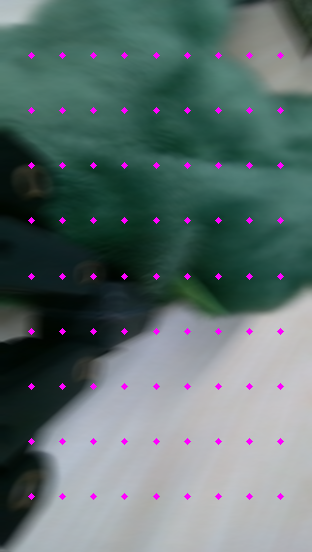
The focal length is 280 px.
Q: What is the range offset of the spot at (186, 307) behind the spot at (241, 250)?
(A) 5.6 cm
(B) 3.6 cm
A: A
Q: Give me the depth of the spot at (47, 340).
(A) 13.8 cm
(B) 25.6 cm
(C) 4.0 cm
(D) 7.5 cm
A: D
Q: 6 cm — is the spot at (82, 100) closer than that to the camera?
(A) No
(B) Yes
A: A
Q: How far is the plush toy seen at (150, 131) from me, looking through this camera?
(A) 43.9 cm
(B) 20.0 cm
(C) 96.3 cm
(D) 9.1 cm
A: D
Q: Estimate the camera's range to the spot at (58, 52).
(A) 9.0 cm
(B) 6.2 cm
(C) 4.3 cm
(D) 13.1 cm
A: A
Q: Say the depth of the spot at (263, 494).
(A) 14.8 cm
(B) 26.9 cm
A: A
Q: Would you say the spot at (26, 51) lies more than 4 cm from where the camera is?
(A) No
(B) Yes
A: B
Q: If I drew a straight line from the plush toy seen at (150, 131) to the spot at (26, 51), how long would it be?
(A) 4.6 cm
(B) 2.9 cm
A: A
